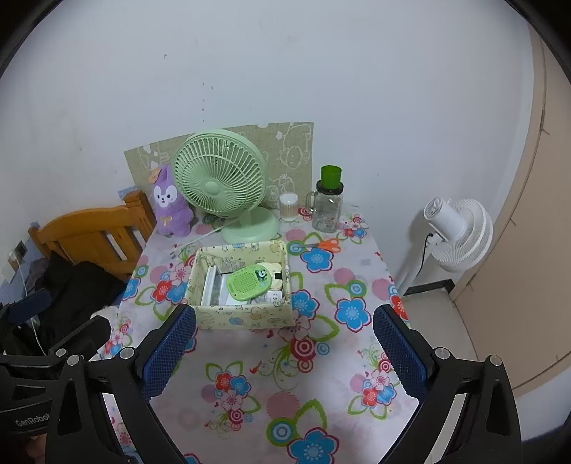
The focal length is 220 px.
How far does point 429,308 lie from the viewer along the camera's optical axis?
1.165 m

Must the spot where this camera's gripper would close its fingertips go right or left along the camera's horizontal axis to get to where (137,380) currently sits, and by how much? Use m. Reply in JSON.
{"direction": "left", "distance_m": 0.053}

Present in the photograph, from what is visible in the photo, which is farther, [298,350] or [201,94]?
[201,94]

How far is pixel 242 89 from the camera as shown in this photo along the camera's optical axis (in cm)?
46.3

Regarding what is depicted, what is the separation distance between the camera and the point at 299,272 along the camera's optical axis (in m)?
0.527

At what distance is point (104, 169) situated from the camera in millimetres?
546

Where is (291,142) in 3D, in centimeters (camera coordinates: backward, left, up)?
(-58.1, -2.3, 29.2)

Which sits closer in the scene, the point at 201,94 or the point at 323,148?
the point at 201,94

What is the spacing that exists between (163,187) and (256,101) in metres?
0.361

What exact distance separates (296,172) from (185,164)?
0.354 metres

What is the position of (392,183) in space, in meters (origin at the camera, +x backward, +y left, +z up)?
(-0.687, -0.381, 0.212)

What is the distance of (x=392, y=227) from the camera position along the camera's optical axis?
2.708 ft

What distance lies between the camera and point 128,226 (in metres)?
0.709

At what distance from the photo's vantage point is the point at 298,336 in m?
0.409

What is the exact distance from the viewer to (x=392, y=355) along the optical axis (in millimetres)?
81

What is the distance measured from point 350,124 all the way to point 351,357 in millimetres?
594

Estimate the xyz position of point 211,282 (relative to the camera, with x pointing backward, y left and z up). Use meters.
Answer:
(-0.453, 0.157, -0.082)

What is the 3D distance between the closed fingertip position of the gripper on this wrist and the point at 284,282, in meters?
0.291

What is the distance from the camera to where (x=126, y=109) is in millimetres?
432

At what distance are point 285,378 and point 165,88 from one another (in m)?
0.747

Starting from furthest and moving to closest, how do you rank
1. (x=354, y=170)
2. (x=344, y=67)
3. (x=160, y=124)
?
(x=354, y=170)
(x=160, y=124)
(x=344, y=67)

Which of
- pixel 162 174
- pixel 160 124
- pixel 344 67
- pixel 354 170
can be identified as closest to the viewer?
pixel 344 67

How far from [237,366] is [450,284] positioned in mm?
1506

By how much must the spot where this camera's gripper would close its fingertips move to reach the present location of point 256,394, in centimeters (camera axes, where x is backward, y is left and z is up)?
(-19.4, 4.9, -23.2)

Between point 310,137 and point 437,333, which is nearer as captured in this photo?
point 310,137

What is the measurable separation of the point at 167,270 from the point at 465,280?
1.555 metres

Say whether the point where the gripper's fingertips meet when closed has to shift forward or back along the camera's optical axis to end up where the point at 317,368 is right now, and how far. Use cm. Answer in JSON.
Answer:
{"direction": "forward", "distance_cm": 22.7}
